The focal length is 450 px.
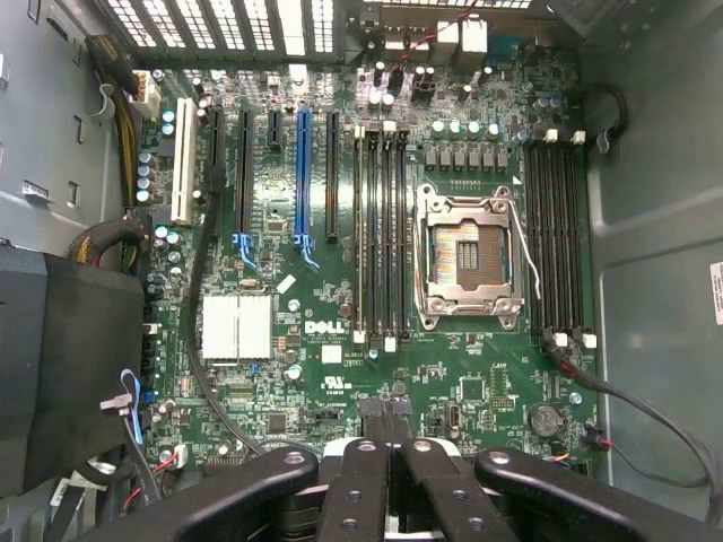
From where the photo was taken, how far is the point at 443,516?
0.08 m

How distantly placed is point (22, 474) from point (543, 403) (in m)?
0.29

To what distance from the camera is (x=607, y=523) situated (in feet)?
0.26

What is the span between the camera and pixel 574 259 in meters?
0.32

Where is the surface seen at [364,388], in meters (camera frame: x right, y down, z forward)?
(0.003, 0.077, 0.303)

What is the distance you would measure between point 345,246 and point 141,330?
0.14 m

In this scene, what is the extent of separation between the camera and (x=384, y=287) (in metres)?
0.31

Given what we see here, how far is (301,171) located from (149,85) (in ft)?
0.38

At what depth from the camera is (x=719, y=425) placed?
215mm

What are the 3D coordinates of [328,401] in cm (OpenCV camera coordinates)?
(-2.2, 8.4, 30.0)

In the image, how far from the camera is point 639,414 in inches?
10.79

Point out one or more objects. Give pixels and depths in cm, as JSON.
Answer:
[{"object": "motherboard", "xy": [328, 372], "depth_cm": 30.3}]

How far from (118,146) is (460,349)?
271mm

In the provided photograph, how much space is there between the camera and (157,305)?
30.0 centimetres

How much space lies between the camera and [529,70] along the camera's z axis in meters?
0.34

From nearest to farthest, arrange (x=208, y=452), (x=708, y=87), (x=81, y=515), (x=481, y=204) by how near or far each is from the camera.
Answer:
(x=708, y=87) < (x=81, y=515) < (x=208, y=452) < (x=481, y=204)

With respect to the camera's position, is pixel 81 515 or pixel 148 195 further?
pixel 148 195
